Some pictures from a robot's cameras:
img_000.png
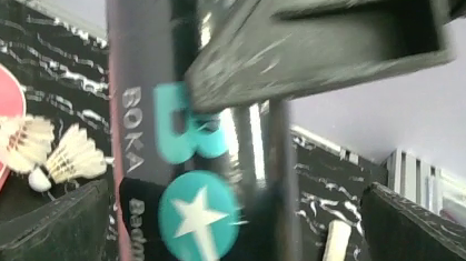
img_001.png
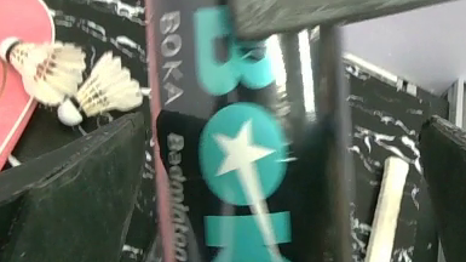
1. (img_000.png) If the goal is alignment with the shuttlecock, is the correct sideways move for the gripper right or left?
Left
